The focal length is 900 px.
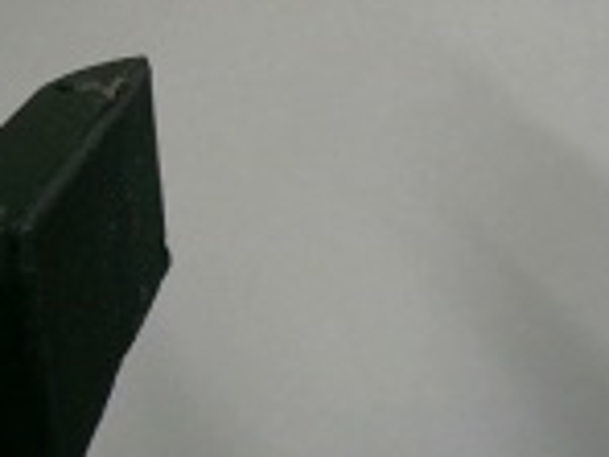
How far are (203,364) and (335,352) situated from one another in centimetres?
2.7

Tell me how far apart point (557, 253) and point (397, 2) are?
0.074 meters

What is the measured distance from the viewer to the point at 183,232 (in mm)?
197

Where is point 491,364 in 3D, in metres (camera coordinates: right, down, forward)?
(0.034, 0.024, 0.163)

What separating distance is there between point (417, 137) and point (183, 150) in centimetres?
5.5

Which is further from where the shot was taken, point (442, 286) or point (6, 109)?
point (6, 109)

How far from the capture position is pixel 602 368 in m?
0.156

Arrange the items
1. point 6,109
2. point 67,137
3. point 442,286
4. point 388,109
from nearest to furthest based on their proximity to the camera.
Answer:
1. point 67,137
2. point 442,286
3. point 388,109
4. point 6,109

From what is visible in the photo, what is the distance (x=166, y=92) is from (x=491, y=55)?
0.078 meters

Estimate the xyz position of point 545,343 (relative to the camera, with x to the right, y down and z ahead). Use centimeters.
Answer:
(4.4, 2.1, 16.1)

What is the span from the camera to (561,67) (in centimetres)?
18.4

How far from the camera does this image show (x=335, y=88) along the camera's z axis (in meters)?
0.200

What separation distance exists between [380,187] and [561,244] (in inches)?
1.55

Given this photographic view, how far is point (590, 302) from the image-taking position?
0.161 meters

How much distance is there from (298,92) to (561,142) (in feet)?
0.200

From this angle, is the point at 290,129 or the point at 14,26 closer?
the point at 290,129

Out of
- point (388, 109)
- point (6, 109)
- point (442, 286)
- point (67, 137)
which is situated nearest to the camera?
point (67, 137)

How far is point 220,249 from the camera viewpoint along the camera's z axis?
19.2 centimetres

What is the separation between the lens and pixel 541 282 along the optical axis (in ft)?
0.545

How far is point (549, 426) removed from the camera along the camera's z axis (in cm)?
15.5

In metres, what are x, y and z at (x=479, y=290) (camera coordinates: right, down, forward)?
(0.033, 0.011, 0.169)

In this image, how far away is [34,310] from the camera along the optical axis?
74 mm
